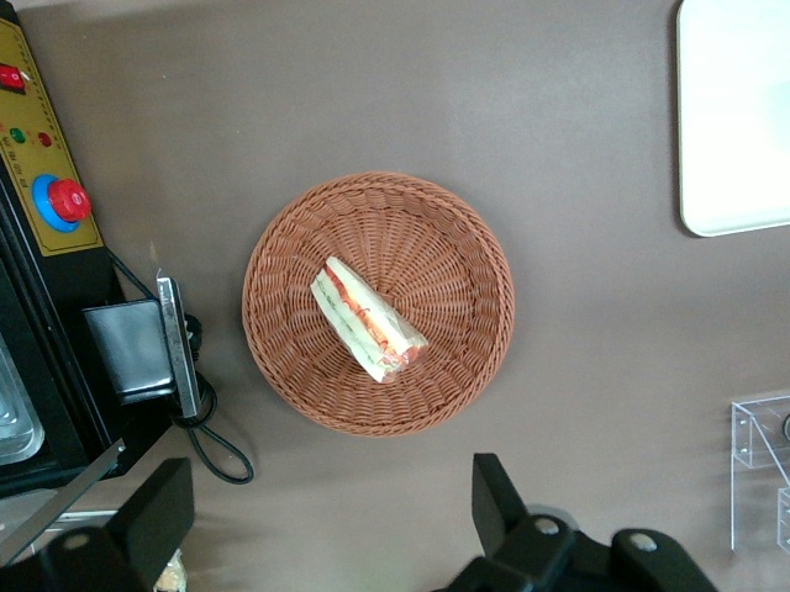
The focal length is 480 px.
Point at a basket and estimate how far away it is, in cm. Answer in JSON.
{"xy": [404, 233], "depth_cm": 53.8}
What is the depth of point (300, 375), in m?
0.556
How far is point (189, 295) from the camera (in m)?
0.565
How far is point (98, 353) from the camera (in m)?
0.496
